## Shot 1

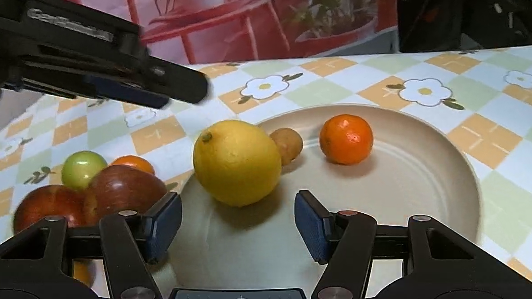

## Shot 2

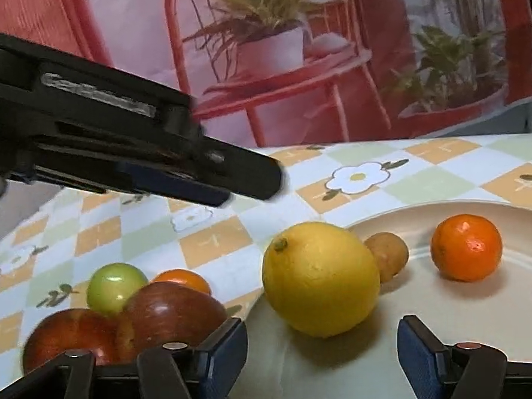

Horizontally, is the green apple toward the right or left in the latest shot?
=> left
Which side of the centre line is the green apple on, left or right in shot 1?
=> left
